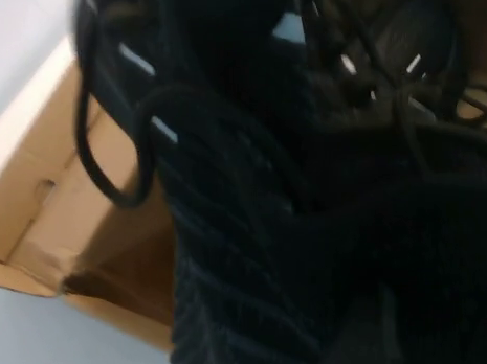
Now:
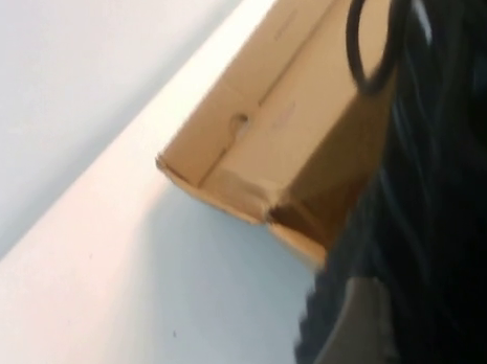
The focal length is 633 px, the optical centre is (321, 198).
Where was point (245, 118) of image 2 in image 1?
[52, 183]
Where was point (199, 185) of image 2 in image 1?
[7, 260]
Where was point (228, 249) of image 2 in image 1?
[48, 324]
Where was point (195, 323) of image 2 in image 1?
out of view
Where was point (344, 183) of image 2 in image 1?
[146, 239]
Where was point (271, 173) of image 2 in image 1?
[67, 240]
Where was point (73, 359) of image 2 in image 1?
out of view
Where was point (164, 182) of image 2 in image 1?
out of view
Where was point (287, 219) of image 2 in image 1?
[87, 286]
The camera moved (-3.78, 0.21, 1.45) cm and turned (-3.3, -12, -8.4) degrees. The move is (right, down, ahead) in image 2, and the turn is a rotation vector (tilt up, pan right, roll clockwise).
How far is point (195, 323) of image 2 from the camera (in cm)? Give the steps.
Same point in image 1: out of view, so can't triangulate
Estimated depth ≈ 50.1 cm
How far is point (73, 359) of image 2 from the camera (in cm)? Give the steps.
Same point in image 1: out of view, so can't triangulate
Estimated depth ≈ 54.0 cm
